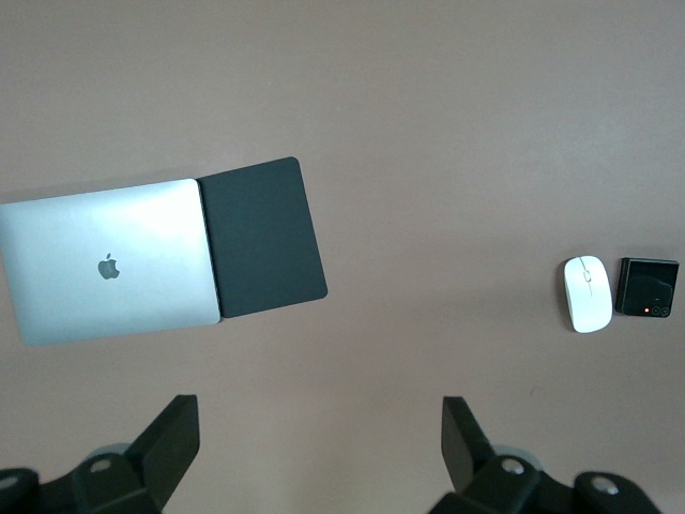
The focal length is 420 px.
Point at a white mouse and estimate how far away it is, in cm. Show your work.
Location: (589, 291)
Endpoints: (581, 257), (595, 330)
Size in pixels = √((595 - 581)² + (330 - 257)²) = 74 px
Real size ≈ 11.0 cm
Distance = focal length · real size / size in pixels = 420 · 11.0 / 74 = 62.4 cm
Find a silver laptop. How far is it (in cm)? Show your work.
Location: (103, 262)
Endpoints: (7, 277), (208, 250)
Size in pixels = √((208 - 7)² + (277 - 250)²) = 203 px
Real size ≈ 29.9 cm
Distance = focal length · real size / size in pixels = 420 · 29.9 / 203 = 61.9 cm
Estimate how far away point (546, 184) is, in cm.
58.9
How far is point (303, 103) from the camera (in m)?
0.579
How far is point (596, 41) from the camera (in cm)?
56.7
